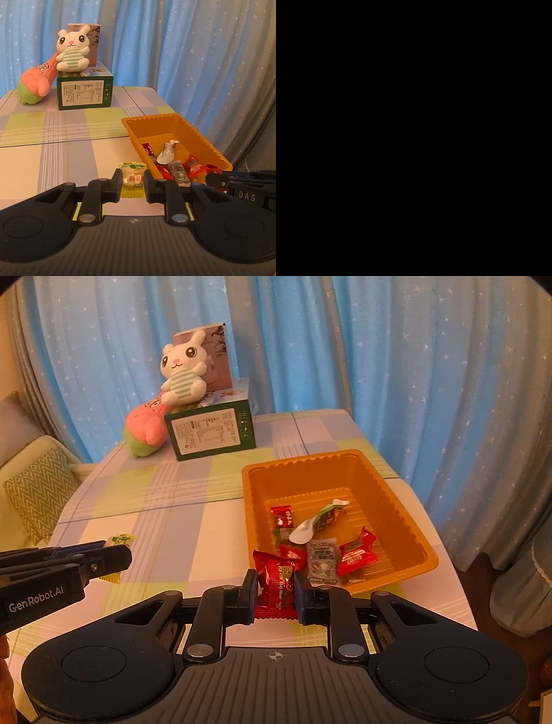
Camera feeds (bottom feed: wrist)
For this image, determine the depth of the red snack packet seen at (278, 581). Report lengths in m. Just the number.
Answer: 0.138
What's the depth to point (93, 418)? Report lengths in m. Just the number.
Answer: 1.061
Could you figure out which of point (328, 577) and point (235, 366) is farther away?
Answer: point (235, 366)
